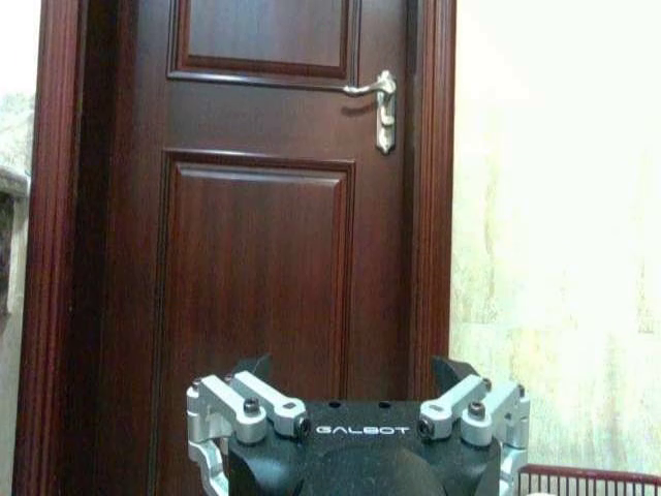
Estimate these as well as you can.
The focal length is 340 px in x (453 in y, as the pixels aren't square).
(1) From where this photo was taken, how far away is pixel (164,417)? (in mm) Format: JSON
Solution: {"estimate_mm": 748}
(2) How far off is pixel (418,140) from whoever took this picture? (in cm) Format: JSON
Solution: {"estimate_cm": 71.2}
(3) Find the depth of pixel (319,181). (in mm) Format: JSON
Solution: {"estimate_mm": 787}
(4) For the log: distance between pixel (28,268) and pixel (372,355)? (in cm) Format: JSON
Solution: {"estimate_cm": 70.2}
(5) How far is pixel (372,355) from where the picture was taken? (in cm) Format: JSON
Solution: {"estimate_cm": 76.5}
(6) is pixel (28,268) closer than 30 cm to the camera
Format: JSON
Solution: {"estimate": false}
